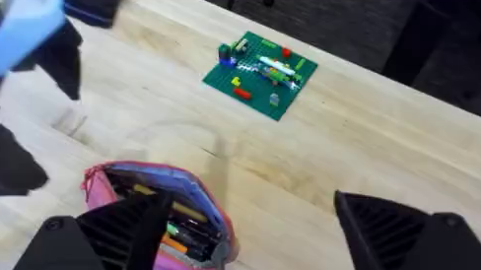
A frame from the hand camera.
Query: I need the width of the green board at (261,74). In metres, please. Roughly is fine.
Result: 0.17 meters
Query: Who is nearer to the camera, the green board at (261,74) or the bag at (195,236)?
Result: the bag
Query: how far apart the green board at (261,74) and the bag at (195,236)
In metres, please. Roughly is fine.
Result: 0.34 meters
